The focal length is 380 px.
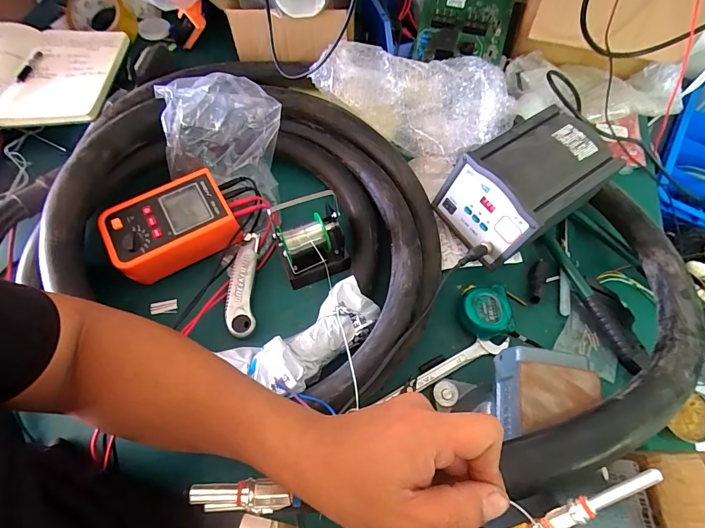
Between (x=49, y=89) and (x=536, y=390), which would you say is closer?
(x=536, y=390)

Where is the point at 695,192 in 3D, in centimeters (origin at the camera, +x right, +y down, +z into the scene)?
(69.5, -14.5, 75.9)

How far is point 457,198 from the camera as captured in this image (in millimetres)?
506

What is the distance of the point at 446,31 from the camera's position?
635 mm

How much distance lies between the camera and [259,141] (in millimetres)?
559

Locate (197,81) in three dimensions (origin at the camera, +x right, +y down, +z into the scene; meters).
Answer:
(-0.205, -0.242, 0.499)

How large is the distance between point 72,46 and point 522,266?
2.663 ft

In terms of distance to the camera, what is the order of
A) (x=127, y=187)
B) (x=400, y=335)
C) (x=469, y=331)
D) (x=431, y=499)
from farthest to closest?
(x=127, y=187) → (x=469, y=331) → (x=400, y=335) → (x=431, y=499)

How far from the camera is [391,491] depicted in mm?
192

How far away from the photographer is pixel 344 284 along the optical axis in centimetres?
47.2

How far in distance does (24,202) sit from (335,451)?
599 mm

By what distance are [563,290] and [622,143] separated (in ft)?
1.012

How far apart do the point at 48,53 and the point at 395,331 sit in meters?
0.725

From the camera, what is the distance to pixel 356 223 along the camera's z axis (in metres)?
0.532

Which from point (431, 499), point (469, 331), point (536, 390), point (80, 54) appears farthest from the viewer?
point (80, 54)

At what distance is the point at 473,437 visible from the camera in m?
0.195

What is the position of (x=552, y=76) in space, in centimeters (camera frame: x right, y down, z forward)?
(31.8, -29.8, 59.6)

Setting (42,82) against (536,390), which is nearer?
(536,390)

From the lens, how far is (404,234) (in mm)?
487

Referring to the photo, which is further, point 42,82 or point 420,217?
point 42,82

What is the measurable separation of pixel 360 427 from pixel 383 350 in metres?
0.193

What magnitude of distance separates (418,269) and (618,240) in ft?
1.027

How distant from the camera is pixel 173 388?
255 millimetres
